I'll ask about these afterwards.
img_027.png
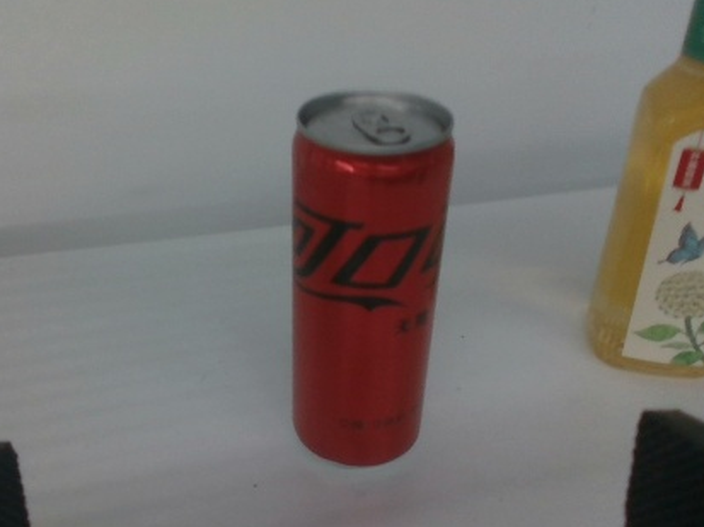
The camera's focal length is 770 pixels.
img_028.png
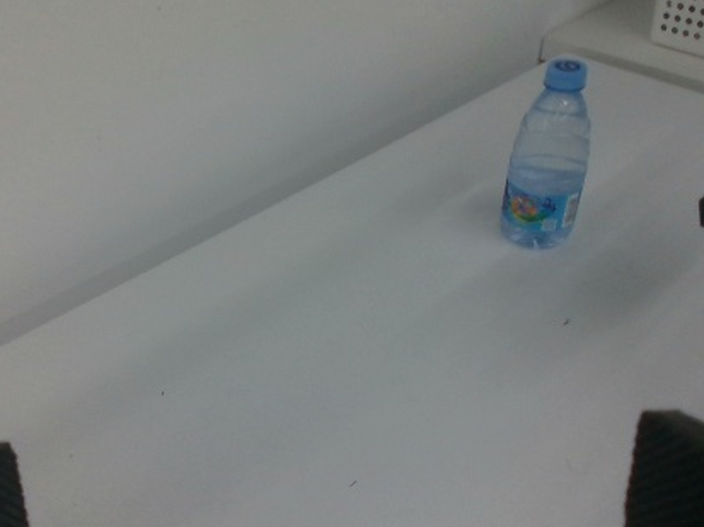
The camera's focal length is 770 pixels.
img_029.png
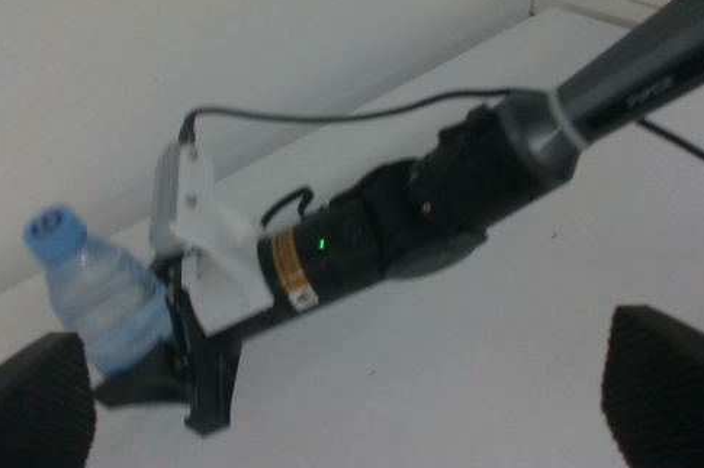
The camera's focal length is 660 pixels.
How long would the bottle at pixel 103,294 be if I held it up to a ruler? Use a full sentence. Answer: The overall length of the bottle at pixel 103,294 works out to 103 mm.
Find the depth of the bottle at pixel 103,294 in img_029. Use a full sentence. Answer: The photo places the bottle at pixel 103,294 in img_029 at a depth of 373 mm.
